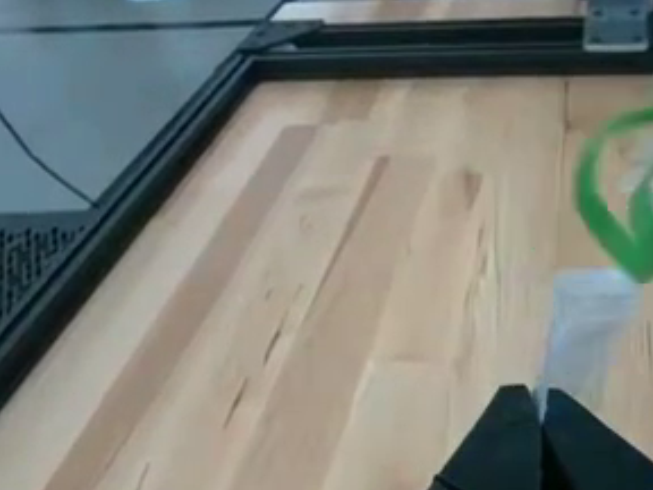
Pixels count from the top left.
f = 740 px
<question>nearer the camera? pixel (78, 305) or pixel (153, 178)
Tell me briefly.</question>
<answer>Should be pixel (78, 305).</answer>
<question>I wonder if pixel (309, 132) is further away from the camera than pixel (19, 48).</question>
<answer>No</answer>
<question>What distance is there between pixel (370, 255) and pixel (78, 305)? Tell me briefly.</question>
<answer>Roughly 17.4 centimetres in a straight line.</answer>
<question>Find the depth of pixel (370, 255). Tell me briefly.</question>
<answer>It's about 44.8 centimetres away.</answer>
